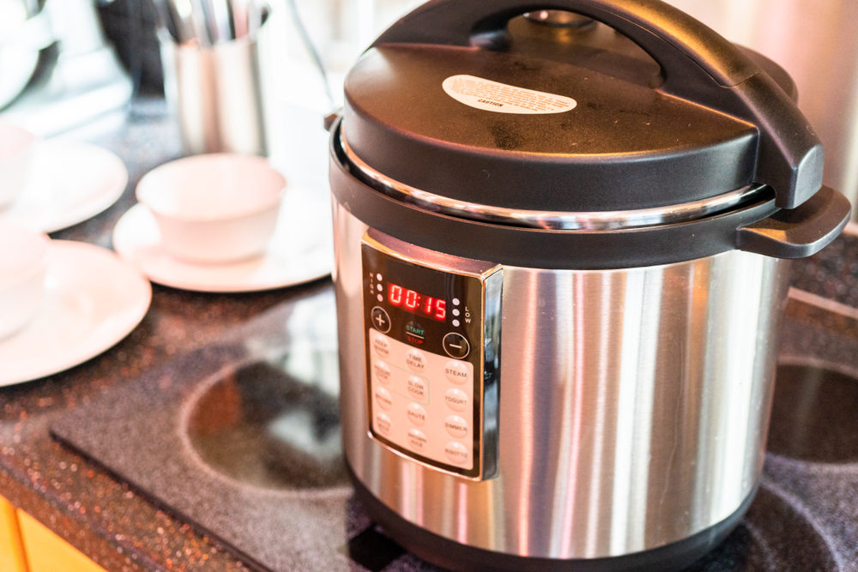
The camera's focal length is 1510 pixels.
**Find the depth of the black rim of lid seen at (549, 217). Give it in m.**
About 0.763 m.

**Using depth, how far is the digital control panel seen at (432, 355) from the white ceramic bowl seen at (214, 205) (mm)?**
About 499 mm.

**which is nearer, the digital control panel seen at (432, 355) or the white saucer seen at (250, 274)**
The digital control panel.

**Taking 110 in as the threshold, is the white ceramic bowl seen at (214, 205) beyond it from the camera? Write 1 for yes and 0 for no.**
0

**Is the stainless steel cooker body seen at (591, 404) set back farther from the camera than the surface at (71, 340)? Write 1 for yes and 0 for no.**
0

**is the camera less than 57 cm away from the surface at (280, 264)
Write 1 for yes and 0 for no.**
0

